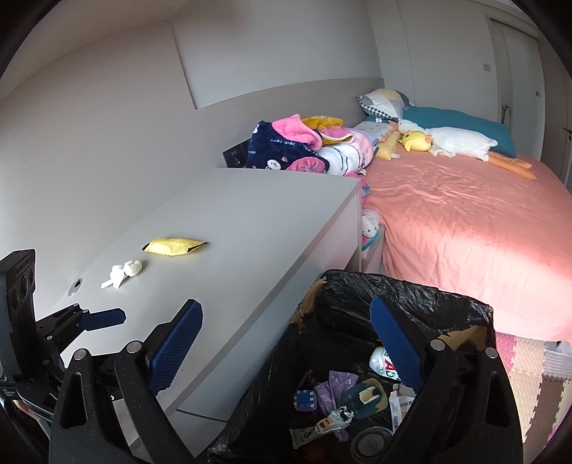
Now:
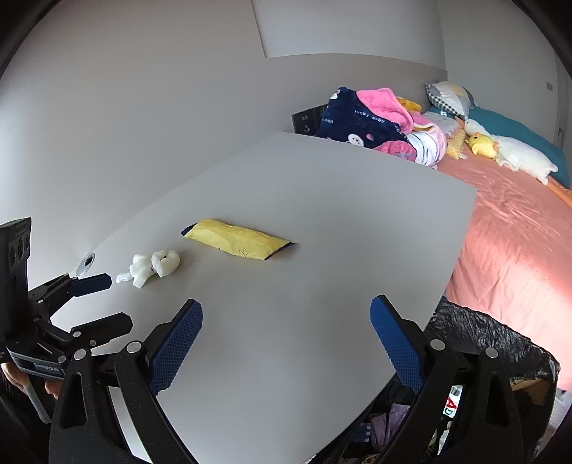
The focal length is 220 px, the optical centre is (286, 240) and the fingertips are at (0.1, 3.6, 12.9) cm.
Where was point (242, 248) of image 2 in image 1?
[176, 249]
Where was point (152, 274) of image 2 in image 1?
[125, 277]
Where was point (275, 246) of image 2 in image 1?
[194, 244]
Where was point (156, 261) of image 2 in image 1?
[127, 267]
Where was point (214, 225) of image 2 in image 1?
[161, 240]
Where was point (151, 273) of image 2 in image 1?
[124, 277]
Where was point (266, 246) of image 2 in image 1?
[189, 245]
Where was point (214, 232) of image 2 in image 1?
[161, 243]
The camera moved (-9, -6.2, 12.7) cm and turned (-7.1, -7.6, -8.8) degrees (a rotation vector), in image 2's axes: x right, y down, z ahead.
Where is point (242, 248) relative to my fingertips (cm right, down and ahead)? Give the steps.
Match in image 1: (176, 249)
Lens distortion: small
With the camera's turn undone = (176, 249) rotated by (7.1, 7.6, 8.8) degrees = (212, 208)
Disparity in y = 208 - 248 = -40 px
Pixels from centre = 208 - 240 = -32 px
Depth = (focal length × move down - pixels from centre × move ahead) / disparity = (220 × (-6.2) - (-32) × 12.7) / (-40) = (-1364 - (-406.4)) / (-40) = -957.6 / (-40) = 23.9 cm
Right of the camera = (x - centre x) × depth / focal length = (242 - 286) × 23.9 / 220 = -4.8 cm
Down from the camera = (y - centre y) × depth / focal length = (248 - 240) × 23.9 / 220 = 0.9 cm
From the fingertips = (right, down, depth) - fingertips = (-4.8, 0.9, 23.9) - (0.1, 3.6, 12.9) = (-4.9, -2.7, 11.0) cm
Between the fingers? no
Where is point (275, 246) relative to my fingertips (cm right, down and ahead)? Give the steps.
Match in image 1: (194, 244)
Lens distortion: too large to triangulate
Depth by eye ≈ 22.9 cm
Right of the camera = (x - centre x) × depth / focal length = (275 - 286) × 22.9 / 220 = -1.1 cm
Down from the camera = (y - centre y) × depth / focal length = (246 - 240) × 22.9 / 220 = 0.6 cm
From the fingertips = (right, down, depth) - fingertips = (-1.1, 0.6, 22.9) - (0.1, 3.6, 12.9) = (-1.2, -3.0, 10.0) cm
Between the fingers? no
